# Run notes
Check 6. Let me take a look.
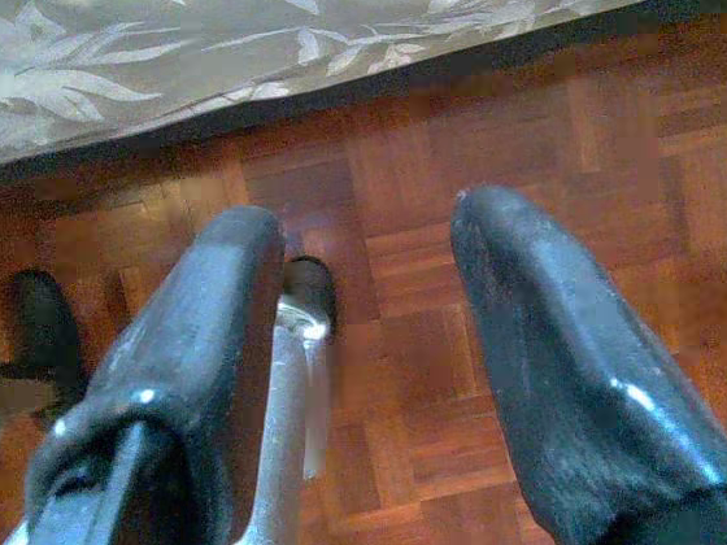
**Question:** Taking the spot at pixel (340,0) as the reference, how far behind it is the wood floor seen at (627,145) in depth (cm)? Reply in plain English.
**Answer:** Seen from the camera, the wood floor seen at (627,145) lies further off than the spot at pixel (340,0) by about 35 cm.

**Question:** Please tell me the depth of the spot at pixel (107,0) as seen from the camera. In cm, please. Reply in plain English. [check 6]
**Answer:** The depth of the spot at pixel (107,0) is 27 cm.

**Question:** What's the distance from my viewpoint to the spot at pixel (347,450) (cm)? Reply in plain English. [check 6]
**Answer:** The distance between the lens and the spot at pixel (347,450) is 71 cm.

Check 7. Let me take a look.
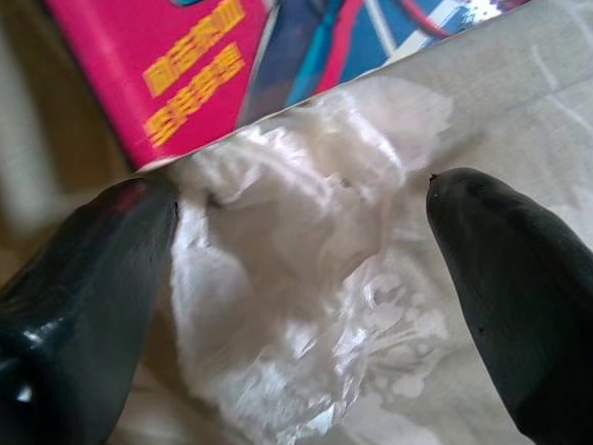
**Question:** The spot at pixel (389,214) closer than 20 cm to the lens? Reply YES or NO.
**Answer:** YES

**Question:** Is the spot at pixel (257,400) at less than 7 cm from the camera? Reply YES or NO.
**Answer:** NO

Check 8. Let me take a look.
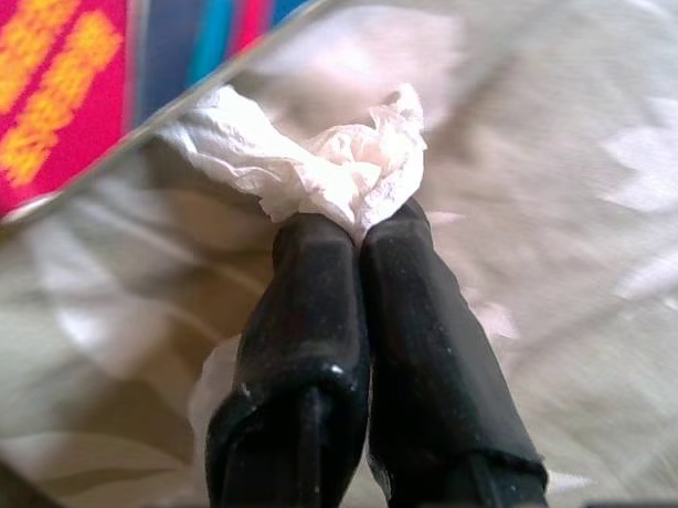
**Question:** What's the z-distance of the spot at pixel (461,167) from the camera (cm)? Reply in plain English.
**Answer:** The distance between the lens and the spot at pixel (461,167) is 10 cm.

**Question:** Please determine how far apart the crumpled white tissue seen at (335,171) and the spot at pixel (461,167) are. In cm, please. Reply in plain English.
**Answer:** The segment joining the crumpled white tissue seen at (335,171) and the spot at pixel (461,167) has a length of 3 cm.

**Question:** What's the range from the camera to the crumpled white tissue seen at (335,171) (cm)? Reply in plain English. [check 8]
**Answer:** The crumpled white tissue seen at (335,171) lies at roughly 9 cm from the camera.

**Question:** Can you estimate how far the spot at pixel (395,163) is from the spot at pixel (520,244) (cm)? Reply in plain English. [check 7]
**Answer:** The distance of the spot at pixel (520,244) from the spot at pixel (395,163) is about 5 cm.

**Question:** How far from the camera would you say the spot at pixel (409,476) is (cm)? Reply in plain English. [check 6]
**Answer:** The range from the camera to the spot at pixel (409,476) is 72 cm.

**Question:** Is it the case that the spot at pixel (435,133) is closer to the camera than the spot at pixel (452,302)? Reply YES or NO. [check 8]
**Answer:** NO

